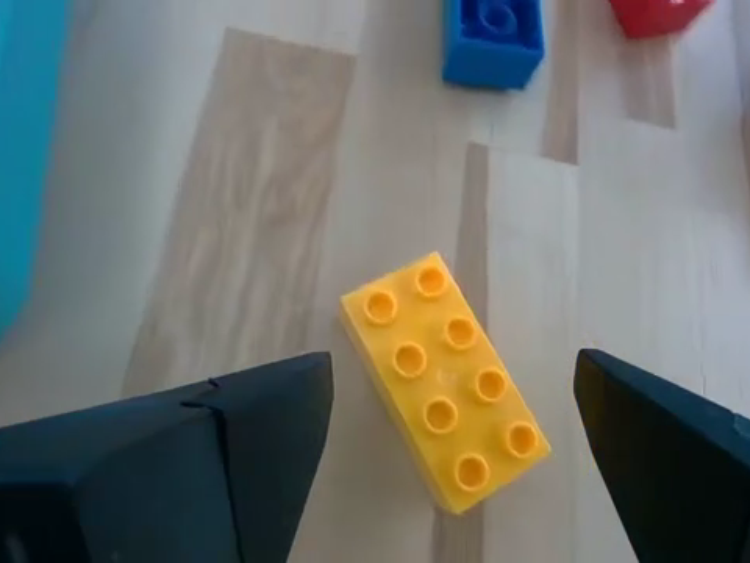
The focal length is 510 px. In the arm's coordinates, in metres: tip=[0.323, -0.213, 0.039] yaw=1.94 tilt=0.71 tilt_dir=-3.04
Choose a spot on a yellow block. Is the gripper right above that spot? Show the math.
Yellow block: pixel (464, 421)
Where the gripper would land: (427, 389)
Error right in the picture ≈ 0.010 m
Error up in the picture ≈ -0.008 m
Picture right, in the arm's axes = (cos(yaw), sin(yaw)) = (cos(1.94), sin(1.94)) = (-0.361, 0.933)
Picture up, in the arm's axes = (-sin(yaw), cos(yaw)) = (-0.933, -0.361)
Move = error right · picture right + error up · picture up = 0.010 · (-0.361, 0.933) + (-0.008) · (-0.933, -0.361) = (0.004, 0.012) m
Goal = tip + move = (0.323, -0.213) + (0.004, 0.012) = (0.327, -0.201) m
Length of the move = √(0.004² + 0.012²) = 0.013 m
Lined up (within 0.02 m)? 0.013 < 0.02, so yes
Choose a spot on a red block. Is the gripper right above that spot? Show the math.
Red block: pixel (657, 24)
Where the gripper would land: (427, 389)
Error right in the picture ≈ 0.103 m
Error up in the picture ≈ 0.154 m
Picture right, in the arm's axes = (cos(yaw), sin(yaw)) = (cos(1.94), sin(1.94)) = (-0.361, 0.933)
Picture up, in the arm's axes = (-sin(yaw), cos(yaw)) = (-0.933, -0.361)
Move = error right · picture right + error up · picture up = 0.103 · (-0.361, 0.933) + 0.154 · (-0.933, -0.361) = (-0.181, 0.041) m
Goal = tip + move = (0.323, -0.213) + (-0.181, 0.041) = (0.142, -0.172) m
Length of the move = √((-0.181)² + 0.041²) = 0.186 m
Lined up (within 0.02 m)? 0.186 ≥ 0.02, so no
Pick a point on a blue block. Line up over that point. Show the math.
Blue block: pixel (492, 28)
Where the gripper would land: (427, 389)
Error right in the picture ≈ 0.023 m
Error up in the picture ≈ 0.124 m
Picture right, in the arm's axes = (cos(yaw), sin(yaw)) = (cos(1.94), sin(1.94)) = (-0.361, 0.933)
Picture up, in the arm's axes = (-sin(yaw), cos(yaw)) = (-0.933, -0.361)
Move = error right · picture right + error up · picture up = 0.023 · (-0.361, 0.933) + 0.124 · (-0.933, -0.361) = (-0.124, -0.023) m
Goal = tip + move = (0.323, -0.213) + (-0.124, -0.023) = (0.199, -0.236) m
Length of the move = √((-0.124)² + (-0.023)²) = 0.126 m
Lined up already (within 0.02 m)? 0.126 ≥ 0.02, so no
